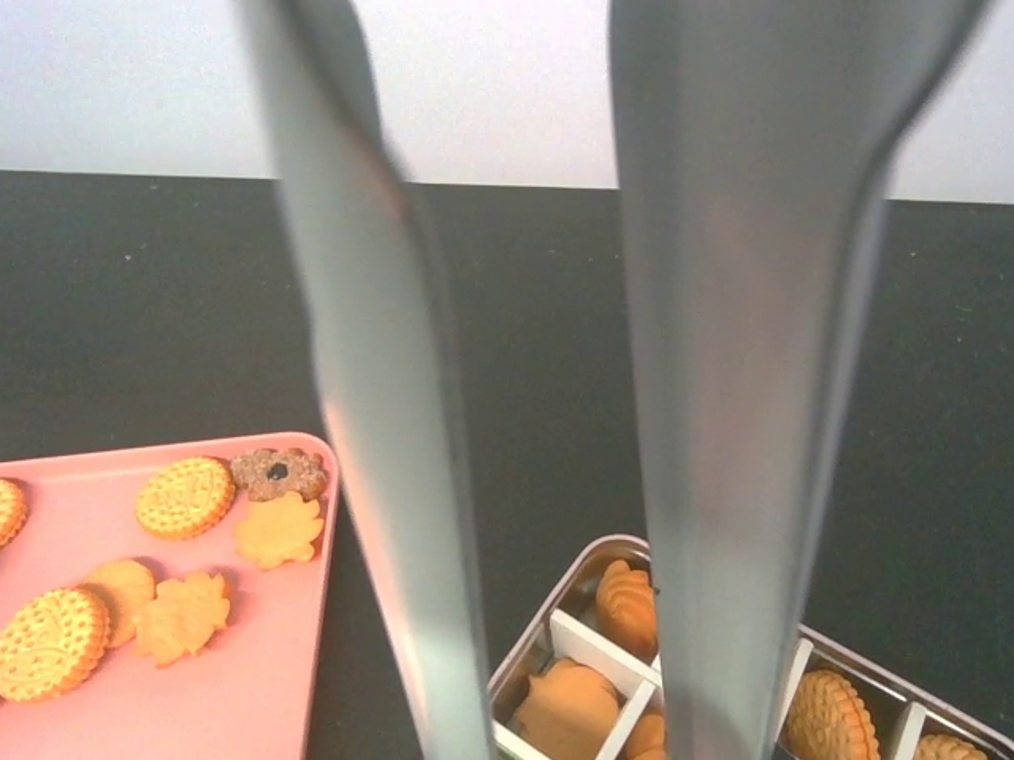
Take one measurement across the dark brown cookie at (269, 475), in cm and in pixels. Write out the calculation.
True size ≈ 4.8 cm
Opposite edges: (233, 475), (325, 475)
Apparent size = 325 - 233 = 92 px
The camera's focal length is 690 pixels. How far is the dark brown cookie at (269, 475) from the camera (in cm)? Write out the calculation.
Depth = focal length * true size / apparent size = 690 * 4.8 / 92 = 36.0 cm
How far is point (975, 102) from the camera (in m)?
0.521
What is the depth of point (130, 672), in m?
0.301
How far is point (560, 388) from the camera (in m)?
0.414
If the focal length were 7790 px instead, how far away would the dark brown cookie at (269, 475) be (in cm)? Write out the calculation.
Depth = focal length * true size / apparent size = 7790 * 4.8 / 92 = 406.4 cm
